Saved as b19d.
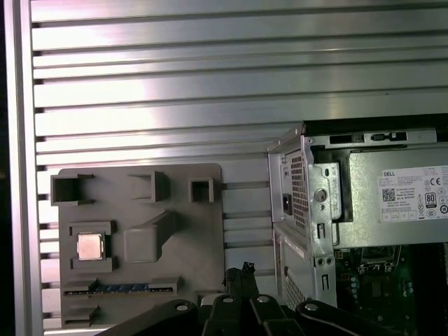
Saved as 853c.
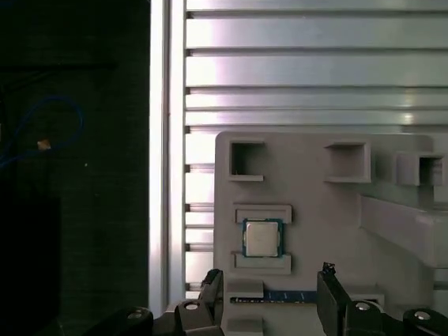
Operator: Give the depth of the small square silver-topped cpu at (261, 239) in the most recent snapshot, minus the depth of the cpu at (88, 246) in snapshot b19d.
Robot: -0.058m
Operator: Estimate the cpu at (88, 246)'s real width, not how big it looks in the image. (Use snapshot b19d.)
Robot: 0.033m
